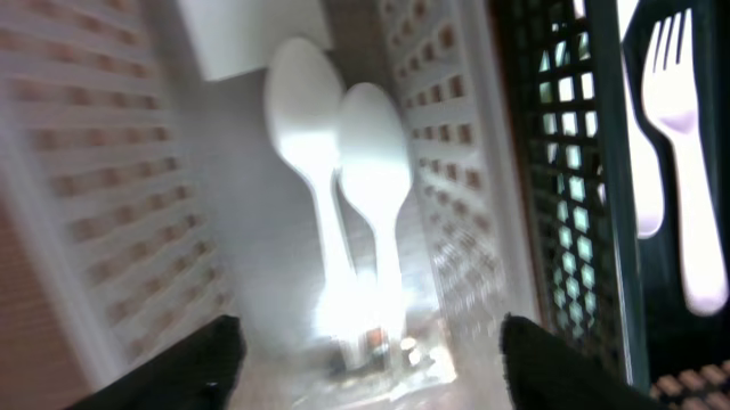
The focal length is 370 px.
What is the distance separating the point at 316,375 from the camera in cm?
20.5

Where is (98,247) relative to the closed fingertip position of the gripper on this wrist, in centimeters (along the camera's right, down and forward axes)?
(-7.8, -2.1, 1.2)

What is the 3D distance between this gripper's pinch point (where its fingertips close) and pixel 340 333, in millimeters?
111

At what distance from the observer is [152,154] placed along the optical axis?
5.77 inches

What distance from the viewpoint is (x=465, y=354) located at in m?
0.21

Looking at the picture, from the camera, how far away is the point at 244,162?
17.9cm

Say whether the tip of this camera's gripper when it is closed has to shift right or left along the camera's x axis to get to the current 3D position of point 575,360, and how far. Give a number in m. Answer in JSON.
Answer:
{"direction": "right", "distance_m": 0.040}

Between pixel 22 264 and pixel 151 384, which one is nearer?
pixel 151 384

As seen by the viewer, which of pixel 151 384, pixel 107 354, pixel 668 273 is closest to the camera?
pixel 151 384

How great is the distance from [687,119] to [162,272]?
24.0 centimetres

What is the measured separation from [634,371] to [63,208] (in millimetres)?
185

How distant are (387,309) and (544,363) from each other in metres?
0.12

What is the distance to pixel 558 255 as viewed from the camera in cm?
16.3

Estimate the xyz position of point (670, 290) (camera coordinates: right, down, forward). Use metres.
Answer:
(0.162, 0.046, 0.197)

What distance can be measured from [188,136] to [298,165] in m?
0.05

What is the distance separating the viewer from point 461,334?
0.20 meters

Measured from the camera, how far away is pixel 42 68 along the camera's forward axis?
0.339ft

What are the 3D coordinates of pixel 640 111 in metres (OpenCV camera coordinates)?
(0.130, -0.045, 0.176)

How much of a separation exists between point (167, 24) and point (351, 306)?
161mm

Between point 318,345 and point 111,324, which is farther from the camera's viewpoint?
point 318,345

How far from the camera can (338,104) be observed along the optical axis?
0.571ft

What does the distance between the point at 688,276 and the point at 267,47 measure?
242mm

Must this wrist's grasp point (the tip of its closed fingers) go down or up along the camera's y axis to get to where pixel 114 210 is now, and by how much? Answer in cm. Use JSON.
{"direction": "up", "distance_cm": 3.2}

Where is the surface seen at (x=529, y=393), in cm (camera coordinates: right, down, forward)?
(3.8, 4.4, 8.6)

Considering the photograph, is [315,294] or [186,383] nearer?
[186,383]

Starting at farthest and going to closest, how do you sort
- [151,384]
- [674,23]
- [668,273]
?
[668,273], [674,23], [151,384]

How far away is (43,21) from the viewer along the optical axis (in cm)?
10.7
